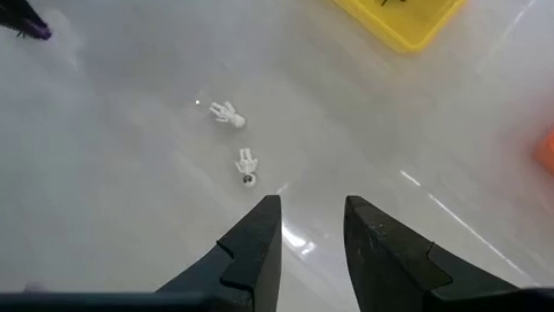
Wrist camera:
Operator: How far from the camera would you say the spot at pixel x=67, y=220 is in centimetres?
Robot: I'd say 37.4 cm.
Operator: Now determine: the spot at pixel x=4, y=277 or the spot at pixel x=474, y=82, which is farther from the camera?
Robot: The spot at pixel x=4, y=277 lies farther out.
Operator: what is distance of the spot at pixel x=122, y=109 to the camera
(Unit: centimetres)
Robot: The spot at pixel x=122, y=109 sits about 37.4 cm away.
